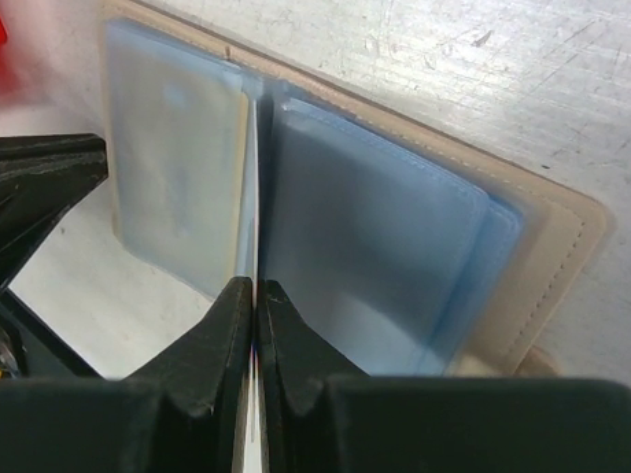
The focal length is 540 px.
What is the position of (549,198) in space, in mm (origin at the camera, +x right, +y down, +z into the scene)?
(49, -8, 117)

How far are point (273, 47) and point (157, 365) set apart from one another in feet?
0.30

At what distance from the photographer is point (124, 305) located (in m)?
0.28

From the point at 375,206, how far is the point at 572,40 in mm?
66

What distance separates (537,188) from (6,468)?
112mm

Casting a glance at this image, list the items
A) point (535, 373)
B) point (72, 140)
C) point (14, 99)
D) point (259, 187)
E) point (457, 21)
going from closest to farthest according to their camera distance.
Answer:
point (457, 21) < point (535, 373) < point (259, 187) < point (72, 140) < point (14, 99)

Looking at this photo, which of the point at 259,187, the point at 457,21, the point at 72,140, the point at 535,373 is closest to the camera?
the point at 457,21

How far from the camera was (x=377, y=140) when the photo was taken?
14.1 centimetres

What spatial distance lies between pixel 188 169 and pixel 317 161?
64 millimetres

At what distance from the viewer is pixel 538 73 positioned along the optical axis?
4.22 inches

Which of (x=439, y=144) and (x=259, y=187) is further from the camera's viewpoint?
(x=259, y=187)

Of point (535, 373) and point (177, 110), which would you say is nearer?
point (535, 373)

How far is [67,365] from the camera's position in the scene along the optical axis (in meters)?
0.38

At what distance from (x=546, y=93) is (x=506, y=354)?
68mm

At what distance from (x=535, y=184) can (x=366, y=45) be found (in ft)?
0.16

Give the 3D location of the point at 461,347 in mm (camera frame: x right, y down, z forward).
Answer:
(41, 31, 157)

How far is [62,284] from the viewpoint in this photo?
0.32 meters

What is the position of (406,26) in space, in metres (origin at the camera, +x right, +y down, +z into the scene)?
(0.020, -0.046, 0.118)

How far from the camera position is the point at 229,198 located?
192 millimetres

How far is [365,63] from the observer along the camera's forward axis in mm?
128

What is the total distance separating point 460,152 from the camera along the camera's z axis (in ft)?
0.41

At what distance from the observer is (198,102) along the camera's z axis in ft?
0.59

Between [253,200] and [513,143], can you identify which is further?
[253,200]
